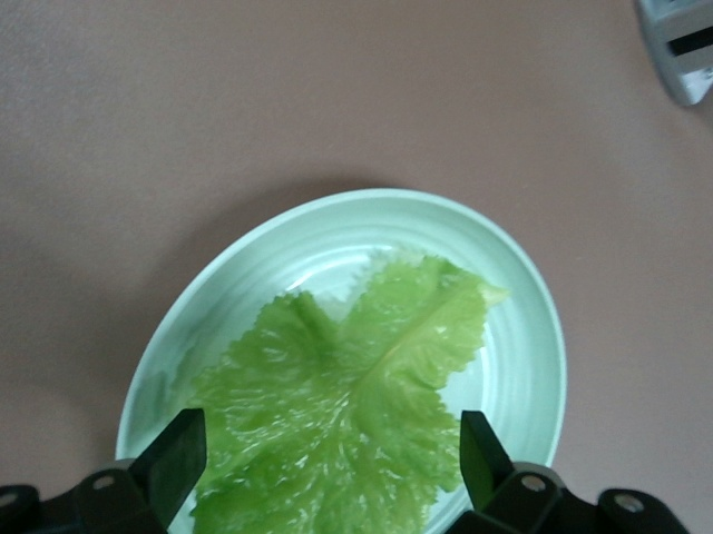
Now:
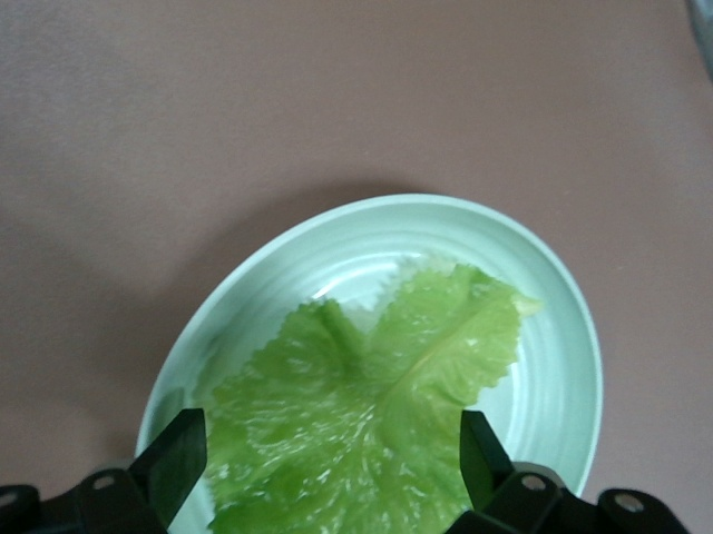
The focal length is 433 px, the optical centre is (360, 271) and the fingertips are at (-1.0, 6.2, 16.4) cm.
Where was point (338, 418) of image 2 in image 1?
[314, 405]
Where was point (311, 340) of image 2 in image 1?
[286, 331]
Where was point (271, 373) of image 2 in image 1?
[248, 362]
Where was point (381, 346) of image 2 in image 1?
[354, 335]
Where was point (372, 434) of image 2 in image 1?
[348, 420]
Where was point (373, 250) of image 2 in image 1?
[345, 244]
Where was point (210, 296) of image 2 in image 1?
[186, 289]
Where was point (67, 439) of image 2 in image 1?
[48, 428]
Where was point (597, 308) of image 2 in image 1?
[560, 297]
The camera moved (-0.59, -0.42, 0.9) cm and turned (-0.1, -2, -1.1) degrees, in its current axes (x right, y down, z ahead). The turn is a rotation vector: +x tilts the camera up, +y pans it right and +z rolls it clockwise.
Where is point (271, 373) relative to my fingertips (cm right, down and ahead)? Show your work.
In image 1: (248, 362)
Lens distortion: small
With the camera's turn undone = (248, 362) rotated by (0.1, 2, 1.1) degrees = (262, 358)
Shift in y = 358 − 373 = -15 px
Pixels from centre = 358 − 271 = 87 px
Depth = (focal length × move down − pixels from centre × move ahead) ÷ shift = (433 × (-0.42) − 87 × 0.9) ÷ (-15) = (-181.86 − 78.3) ÷ (-15) = -260.16 ÷ (-15) = 17.3 cm
Right of the camera = (x − centre x) × depth ÷ focal length = (271 − 360) × 17.3 ÷ 433 = -3.6 cm
Down from the camera = (y − centre y) × depth ÷ focal length = (373 − 271) × 17.3 ÷ 433 = 4.1 cm
Offset = (right, down, depth) − fingertips = (-3.6, 4.1, 17.3) − (-1.0, 6.2, 16.4) = (-2.6, -2.1, 0.9) cm
Is that point where the fingertips would close? no
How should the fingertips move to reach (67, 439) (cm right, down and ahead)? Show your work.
In image 1: (48, 428)
Lens distortion: small
With the camera's turn undone = (48, 428) rotated by (0.1, 2, 1.1) degrees = (68, 418)
Shift in y = 418 − 439 = -21 px
Pixels from centre = 418 − 271 = 147 px
Depth = (focal length × move down − pixels from centre × move ahead) ÷ shift = (433 × (-0.42) − 147 × 0.9) ÷ (-21) = (-181.86 − 132.3) ÷ (-21) = -314.16 ÷ (-21) = 15.0 cm
Right of the camera ≈ -10.3 cm
Down from the camera ≈ 5.9 cm
Offset = (right, down, depth) − fingertips = (-10.3, 5.9, 15.0) − (-1.0, 6.2, 16.4) = (-9.3, -0.3, -1.4) cm
Is that point where the fingertips would close? no
